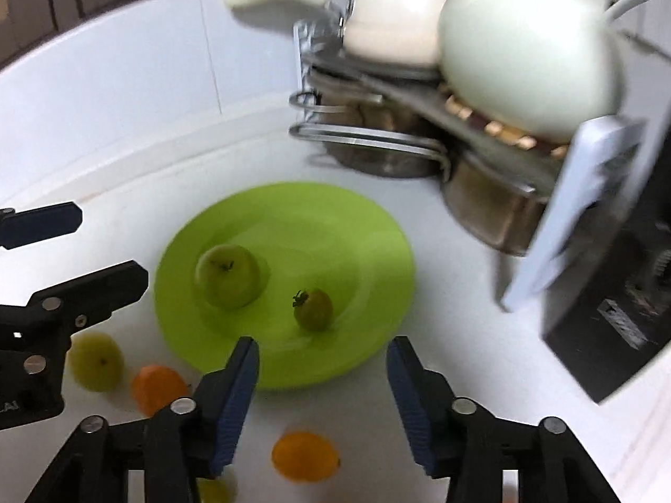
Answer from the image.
By true physical size, the smaller of the tomato at pixel (x=314, y=311) and the apple is the tomato.
The side of the image the apple must move toward to reach the plate at pixel (x=371, y=232) is the right.
In image terms, the vertical direction the tomato at pixel (x=314, y=311) must move to reach the plate at pixel (x=371, y=232) is up.
In camera directions, the apple at pixel (x=227, y=276) must be moved to the tomato at pixel (x=314, y=311) by 0.062 m to the right, 0.023 m down and 0.000 m back.
